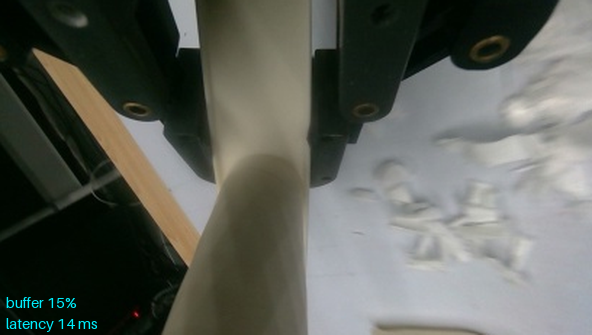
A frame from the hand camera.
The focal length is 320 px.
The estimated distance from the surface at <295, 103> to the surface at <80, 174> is 62.6 in.
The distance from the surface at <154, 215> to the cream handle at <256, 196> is 13.6 in.
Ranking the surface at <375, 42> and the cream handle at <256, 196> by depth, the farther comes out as the cream handle at <256, 196>.
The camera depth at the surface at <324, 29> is 6.8 in.
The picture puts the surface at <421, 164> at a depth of 7.3 in.
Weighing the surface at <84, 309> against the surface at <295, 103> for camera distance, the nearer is the surface at <295, 103>.
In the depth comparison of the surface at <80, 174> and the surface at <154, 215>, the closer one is the surface at <154, 215>.
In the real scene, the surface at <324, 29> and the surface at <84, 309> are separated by 67.1 in, point to point.
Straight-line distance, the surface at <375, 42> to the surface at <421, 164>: 5.8 in.
